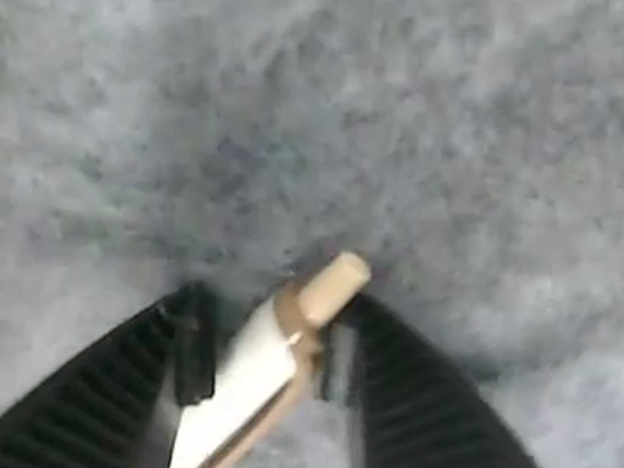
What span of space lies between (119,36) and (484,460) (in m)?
0.069

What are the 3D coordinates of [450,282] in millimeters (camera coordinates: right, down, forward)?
(21, 7, 119)

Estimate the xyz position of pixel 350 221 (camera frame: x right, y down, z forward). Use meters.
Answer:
(0.006, -0.002, 0.112)

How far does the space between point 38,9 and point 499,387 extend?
0.093m

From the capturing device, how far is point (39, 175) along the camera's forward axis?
10.5 cm

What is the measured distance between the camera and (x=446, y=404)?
104 mm

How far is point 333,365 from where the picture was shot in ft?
0.379

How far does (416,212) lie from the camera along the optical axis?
0.368 ft

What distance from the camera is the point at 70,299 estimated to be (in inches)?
4.62

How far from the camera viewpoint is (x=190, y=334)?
4.45 inches

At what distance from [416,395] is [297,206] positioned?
31 mm

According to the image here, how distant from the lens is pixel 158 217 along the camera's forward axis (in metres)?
0.110

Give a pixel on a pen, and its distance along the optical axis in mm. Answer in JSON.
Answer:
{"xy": [233, 394], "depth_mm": 116}

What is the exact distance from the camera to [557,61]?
0.100 meters

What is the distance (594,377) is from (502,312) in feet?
0.074
